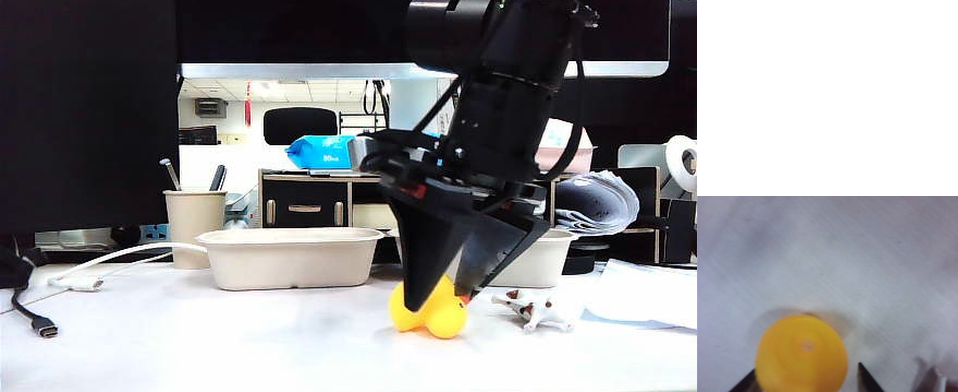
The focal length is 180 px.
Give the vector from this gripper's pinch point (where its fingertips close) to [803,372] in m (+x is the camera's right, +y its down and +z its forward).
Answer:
(-0.003, -0.001, -0.011)

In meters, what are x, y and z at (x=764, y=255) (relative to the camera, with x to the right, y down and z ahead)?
(-0.041, -0.024, 0.116)

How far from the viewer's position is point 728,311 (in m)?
0.124

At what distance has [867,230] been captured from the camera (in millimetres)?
108

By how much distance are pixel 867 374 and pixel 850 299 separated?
0.044m

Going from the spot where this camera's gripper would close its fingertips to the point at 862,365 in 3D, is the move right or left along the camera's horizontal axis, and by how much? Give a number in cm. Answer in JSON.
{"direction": "right", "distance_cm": 2.5}

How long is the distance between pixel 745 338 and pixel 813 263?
0.068 metres

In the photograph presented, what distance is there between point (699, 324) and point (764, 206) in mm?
90

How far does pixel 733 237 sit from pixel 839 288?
0.244 feet

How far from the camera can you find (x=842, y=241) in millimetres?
110

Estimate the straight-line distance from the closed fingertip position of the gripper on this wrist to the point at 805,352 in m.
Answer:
0.012

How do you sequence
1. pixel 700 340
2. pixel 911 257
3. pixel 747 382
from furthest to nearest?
pixel 700 340, pixel 911 257, pixel 747 382

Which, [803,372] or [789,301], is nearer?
[803,372]

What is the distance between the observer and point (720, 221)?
0.117 m

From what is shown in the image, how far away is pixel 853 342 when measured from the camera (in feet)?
0.383

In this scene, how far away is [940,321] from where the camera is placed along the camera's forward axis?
0.110m

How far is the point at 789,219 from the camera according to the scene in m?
0.112

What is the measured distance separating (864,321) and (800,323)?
40 millimetres

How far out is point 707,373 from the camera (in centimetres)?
13.1

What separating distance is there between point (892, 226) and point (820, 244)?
43 millimetres

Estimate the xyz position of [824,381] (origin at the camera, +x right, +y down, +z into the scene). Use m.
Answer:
(-0.002, 0.040, 0.085)

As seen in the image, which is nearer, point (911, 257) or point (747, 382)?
point (747, 382)

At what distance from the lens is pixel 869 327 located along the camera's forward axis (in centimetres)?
11.5

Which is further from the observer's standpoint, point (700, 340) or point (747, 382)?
point (700, 340)

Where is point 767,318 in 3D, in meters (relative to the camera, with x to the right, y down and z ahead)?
(-0.040, 0.016, 0.121)

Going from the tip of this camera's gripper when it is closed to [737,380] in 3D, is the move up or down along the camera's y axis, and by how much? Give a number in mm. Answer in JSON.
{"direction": "down", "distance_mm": 23}

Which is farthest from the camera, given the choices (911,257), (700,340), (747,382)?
(700,340)
